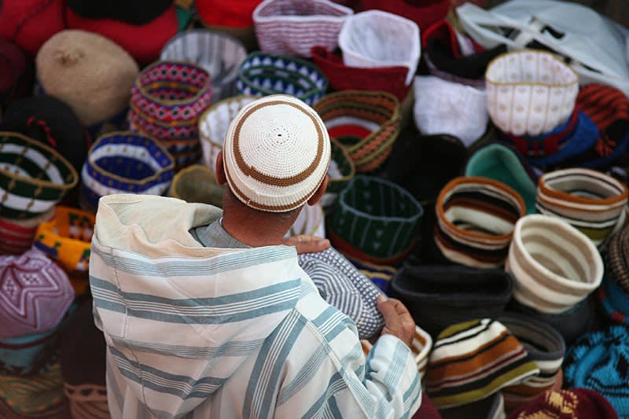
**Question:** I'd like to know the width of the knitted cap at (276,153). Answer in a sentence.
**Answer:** The physical width of the knitted cap at (276,153) comes out to 0.6 feet.

